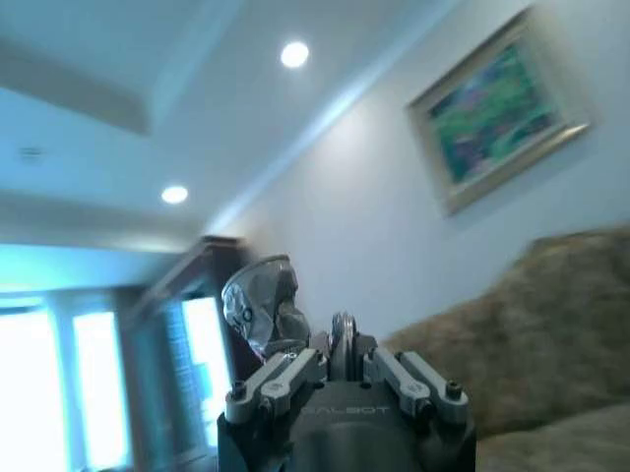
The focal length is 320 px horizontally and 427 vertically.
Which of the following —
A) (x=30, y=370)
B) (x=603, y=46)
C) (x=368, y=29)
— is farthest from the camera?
(x=30, y=370)

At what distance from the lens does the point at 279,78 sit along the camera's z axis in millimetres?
2308

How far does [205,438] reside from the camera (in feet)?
8.812

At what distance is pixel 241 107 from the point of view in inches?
94.76

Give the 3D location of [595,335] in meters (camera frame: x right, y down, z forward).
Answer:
(1.201, 0.305, 1.361)

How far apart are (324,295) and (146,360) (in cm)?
218.7

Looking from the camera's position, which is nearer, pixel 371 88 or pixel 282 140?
pixel 371 88

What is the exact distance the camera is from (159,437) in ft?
10.490

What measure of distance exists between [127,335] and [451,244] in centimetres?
364.3

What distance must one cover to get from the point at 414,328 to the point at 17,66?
8.080 ft

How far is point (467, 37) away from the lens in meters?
2.028

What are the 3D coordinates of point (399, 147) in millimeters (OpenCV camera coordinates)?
(585, -503, 2260)

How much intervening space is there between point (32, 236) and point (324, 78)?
7.964 feet

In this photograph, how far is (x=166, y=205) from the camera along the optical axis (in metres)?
3.070

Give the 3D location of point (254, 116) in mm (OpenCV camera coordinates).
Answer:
(-489, -740, 2521)

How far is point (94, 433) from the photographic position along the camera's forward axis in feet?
11.311

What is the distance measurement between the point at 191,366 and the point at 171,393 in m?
0.425

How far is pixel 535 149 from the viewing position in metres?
1.798

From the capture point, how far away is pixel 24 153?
6.847ft

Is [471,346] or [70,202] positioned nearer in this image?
[471,346]

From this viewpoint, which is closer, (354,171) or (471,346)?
(471,346)

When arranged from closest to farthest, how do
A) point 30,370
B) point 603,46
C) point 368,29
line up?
point 603,46
point 368,29
point 30,370

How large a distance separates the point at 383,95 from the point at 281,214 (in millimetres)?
1159
